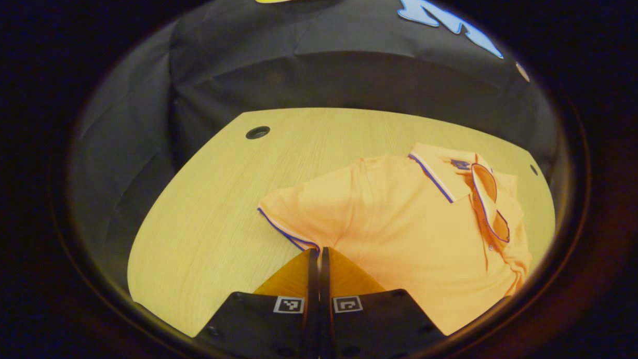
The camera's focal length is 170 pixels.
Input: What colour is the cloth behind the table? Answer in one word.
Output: Black
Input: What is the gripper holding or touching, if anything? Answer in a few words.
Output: The edge of a shirt sleeve
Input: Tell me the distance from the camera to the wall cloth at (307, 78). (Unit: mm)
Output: The wall cloth at (307, 78) appears at a camera distance of 361 mm.
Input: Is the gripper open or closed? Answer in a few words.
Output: Closed or nearly closed
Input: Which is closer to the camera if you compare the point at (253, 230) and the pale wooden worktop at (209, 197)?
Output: Looking at the point at (253, 230) and the pale wooden worktop at (209, 197), what sits nearer the lens is the point at (253, 230).
